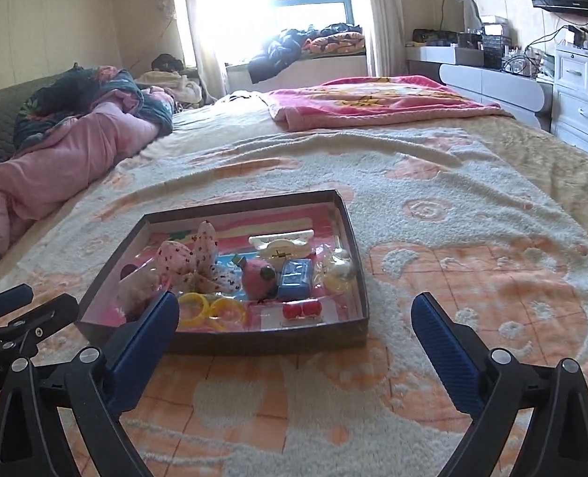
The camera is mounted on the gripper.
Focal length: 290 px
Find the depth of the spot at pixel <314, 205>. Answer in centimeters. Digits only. 40.0
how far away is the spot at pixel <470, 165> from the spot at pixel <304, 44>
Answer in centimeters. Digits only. 260.6
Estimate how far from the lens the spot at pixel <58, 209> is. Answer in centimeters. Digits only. 62.9
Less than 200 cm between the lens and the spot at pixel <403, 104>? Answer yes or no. Yes
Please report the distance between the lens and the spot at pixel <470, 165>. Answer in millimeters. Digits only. 458
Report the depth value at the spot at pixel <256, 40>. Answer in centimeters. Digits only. 249.2
